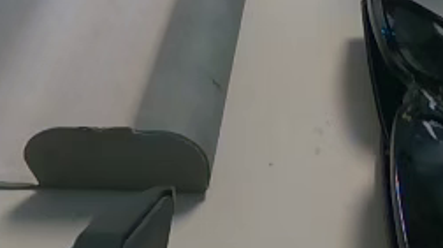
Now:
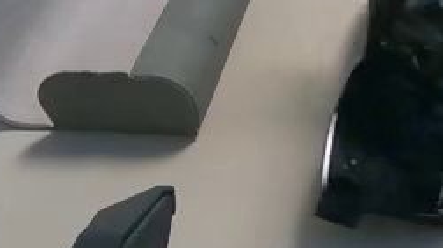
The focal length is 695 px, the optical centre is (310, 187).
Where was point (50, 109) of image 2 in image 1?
[35, 167]
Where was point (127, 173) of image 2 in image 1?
hidden
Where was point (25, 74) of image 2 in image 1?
out of view
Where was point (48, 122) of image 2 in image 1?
[32, 180]
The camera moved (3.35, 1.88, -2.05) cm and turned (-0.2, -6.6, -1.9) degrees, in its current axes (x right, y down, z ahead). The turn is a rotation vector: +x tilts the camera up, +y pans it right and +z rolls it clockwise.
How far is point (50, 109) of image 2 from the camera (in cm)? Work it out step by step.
Match in image 1: (35, 167)
Lens distortion: small
Corrected for the turn = (35, 167) rotated by (0.2, 6.6, 1.9) degrees = (125, 158)
Shift in x = 125 - 50 = 75 px
Pixels from centre = 125 - 310 = -185 px
Depth = (focal length · move right - pixels from centre · move ahead) / shift = (695 · 3.35 - (-185) · (-2.05)) / 75 = (2328.25 - 379.25) / 75 = 1949 / 75 = 26.0 cm
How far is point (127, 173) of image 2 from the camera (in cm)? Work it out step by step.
Match in image 1: hidden, so can't triangulate
Depth by eye ≈ 24.5 cm
